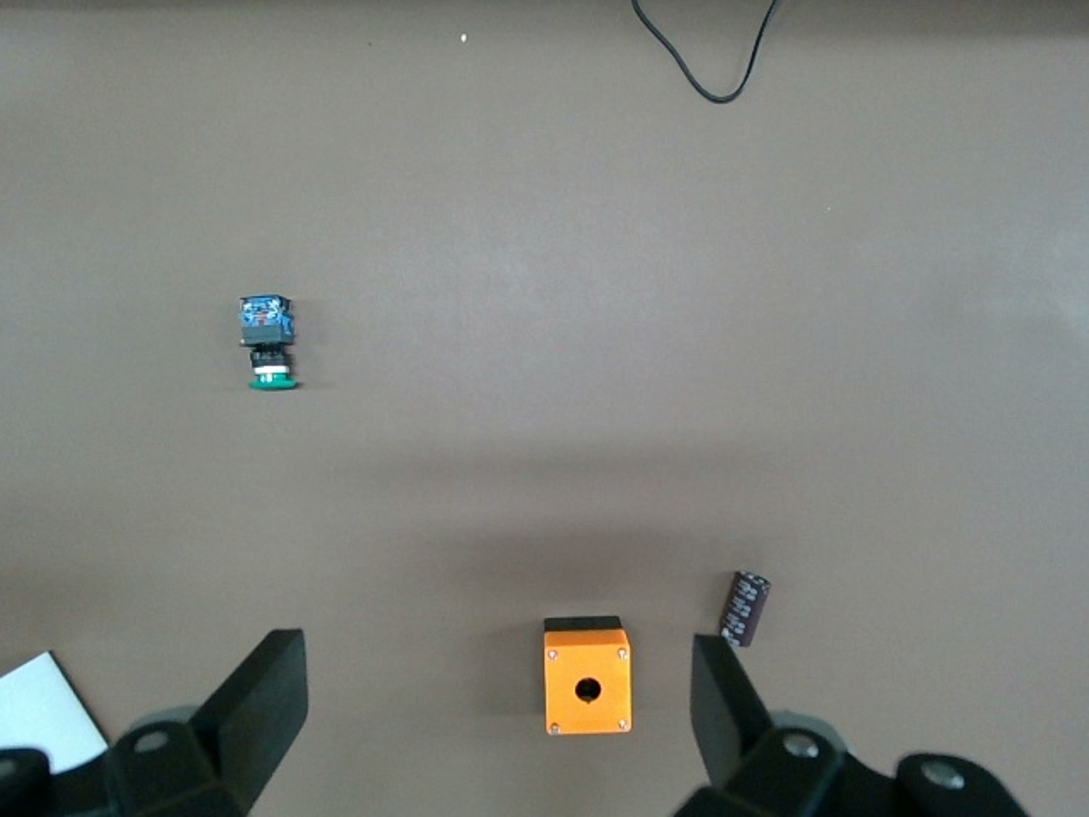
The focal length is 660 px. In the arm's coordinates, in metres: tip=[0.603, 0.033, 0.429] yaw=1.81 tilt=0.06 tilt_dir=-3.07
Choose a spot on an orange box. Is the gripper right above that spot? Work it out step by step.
Orange box: pixel (587, 651)
Spot straight below the gripper: (527, 450)
Error right in the picture ≈ 0.050 m
Error up in the picture ≈ -0.163 m
Picture right, in the arm's axes = (cos(yaw), sin(yaw)) = (cos(1.81), sin(1.81)) = (-0.237, 0.972)
Picture up, in the arm's axes = (-sin(yaw), cos(yaw)) = (-0.972, -0.237)
Move = error right × picture right + error up × picture up = 0.050 × (-0.237, 0.972) + (-0.163) × (-0.972, -0.237) = (0.147, 0.087) m
Target = tip + move = (0.603, 0.033) + (0.147, 0.087) = (0.750, 0.120) m
Distance to move = √(0.147² + 0.087²) = 0.171 m
Lined up (within 0.02 m)? 0.171 ≥ 0.02, so no
